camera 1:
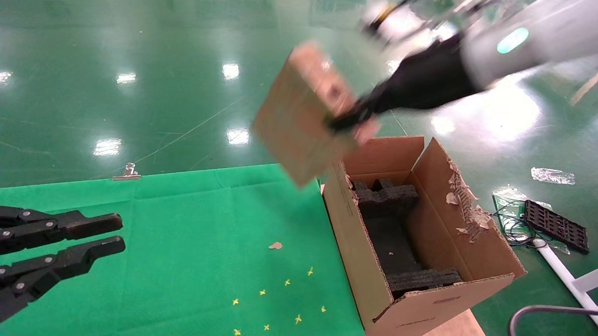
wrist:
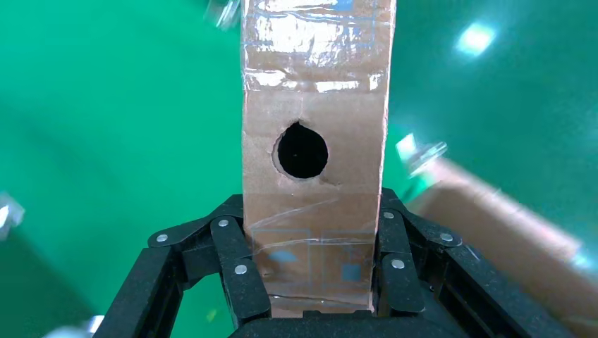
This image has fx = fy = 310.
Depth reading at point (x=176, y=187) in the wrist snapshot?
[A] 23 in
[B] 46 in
A
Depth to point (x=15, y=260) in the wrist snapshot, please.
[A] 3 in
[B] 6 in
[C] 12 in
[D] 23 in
D
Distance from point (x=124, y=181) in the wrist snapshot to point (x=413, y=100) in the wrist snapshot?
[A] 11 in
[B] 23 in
B
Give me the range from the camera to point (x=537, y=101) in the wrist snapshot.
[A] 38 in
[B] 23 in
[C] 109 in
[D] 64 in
B
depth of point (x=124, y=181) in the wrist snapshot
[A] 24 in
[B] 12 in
A
